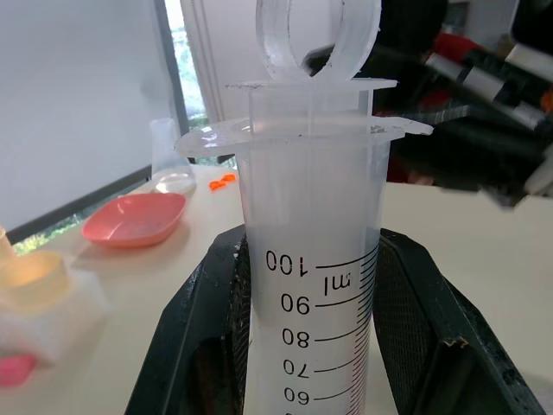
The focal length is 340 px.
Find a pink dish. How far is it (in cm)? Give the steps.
Position in the image: (135, 218)
Edges: (86, 221), (179, 221)
Size in the image = 179 - 86 = 93 px
Physical size: about 15.5 cm
Depth = focal length * physical size / size in the image = 340 * 15.5 / 93 = 56.7 cm
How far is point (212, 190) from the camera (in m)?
0.67
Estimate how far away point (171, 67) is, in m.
0.85
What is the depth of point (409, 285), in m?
0.07
